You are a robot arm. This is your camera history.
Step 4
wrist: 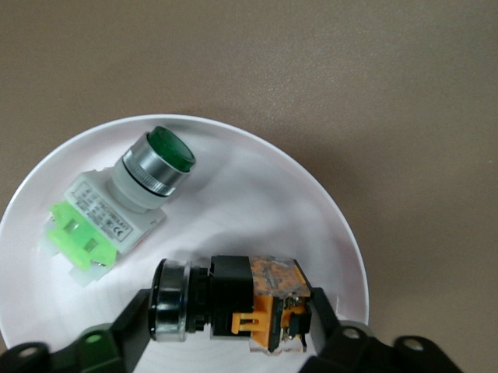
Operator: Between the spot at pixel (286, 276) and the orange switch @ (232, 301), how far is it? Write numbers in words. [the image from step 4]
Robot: Three centimetres.
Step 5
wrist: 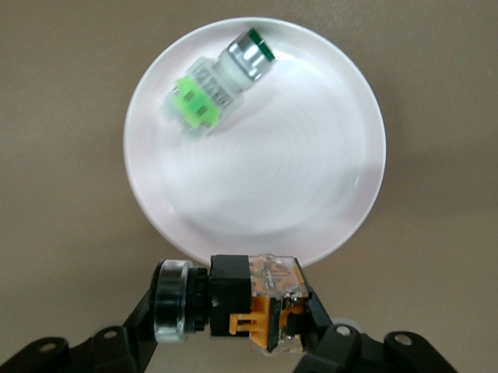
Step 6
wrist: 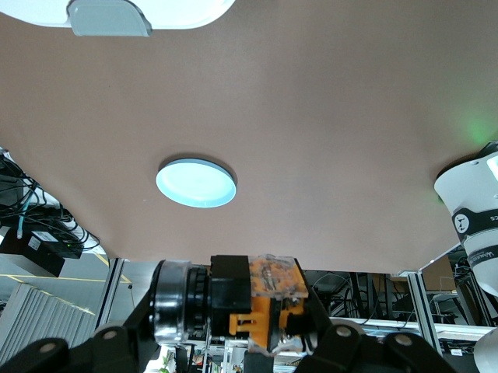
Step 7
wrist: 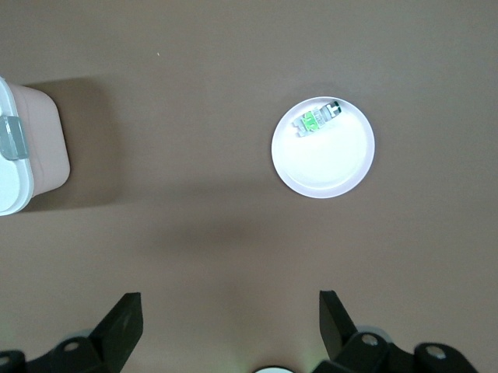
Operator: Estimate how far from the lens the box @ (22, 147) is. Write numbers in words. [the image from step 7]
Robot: Forty-seven centimetres.
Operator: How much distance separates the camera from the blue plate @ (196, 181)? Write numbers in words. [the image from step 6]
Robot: Seventy-one centimetres.
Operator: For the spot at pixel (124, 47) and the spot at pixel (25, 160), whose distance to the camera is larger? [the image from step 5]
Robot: The spot at pixel (25, 160).
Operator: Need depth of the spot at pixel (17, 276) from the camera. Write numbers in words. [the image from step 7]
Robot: Sixty-eight centimetres.
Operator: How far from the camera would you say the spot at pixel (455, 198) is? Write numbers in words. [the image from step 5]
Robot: Twenty-three centimetres.
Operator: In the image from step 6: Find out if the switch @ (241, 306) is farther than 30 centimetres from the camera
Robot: No.
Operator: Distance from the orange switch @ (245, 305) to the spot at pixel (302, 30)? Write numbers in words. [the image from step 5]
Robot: Sixteen centimetres.
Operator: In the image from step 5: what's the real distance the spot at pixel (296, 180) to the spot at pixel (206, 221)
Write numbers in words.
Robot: Eight centimetres.
